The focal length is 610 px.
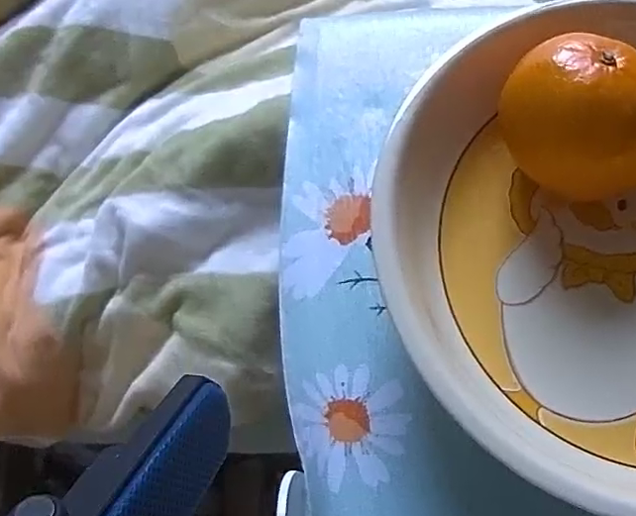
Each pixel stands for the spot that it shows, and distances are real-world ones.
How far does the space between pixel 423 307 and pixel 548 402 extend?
0.157ft

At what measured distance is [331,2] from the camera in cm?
55.2

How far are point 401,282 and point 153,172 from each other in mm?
331

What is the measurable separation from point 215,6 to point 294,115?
1.183 ft

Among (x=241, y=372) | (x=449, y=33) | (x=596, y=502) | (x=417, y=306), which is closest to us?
(x=596, y=502)

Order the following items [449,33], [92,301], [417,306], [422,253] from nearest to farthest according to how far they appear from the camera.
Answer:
[417,306]
[422,253]
[449,33]
[92,301]

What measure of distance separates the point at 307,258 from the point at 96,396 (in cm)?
32.5

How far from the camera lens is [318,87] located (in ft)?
0.831

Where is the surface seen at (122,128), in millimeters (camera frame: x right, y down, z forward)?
(-182, -111, 527)

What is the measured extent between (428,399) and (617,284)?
2.86 inches

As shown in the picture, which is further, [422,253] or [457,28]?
[457,28]

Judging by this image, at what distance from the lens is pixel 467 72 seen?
204mm

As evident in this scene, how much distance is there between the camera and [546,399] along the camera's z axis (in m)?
0.170

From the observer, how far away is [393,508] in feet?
0.561

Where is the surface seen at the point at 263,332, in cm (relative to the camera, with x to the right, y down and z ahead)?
(-3.7, 4.7, 39.4)

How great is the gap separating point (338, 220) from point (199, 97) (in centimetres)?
34.3

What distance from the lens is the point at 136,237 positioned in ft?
1.411

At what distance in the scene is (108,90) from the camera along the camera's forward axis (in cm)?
53.5

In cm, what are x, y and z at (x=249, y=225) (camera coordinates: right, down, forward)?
(-4.8, -2.2, 41.8)

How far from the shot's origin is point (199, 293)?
41.1 cm

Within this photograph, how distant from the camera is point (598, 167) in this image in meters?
0.170

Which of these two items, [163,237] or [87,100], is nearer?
[163,237]

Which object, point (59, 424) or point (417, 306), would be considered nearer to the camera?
point (417, 306)
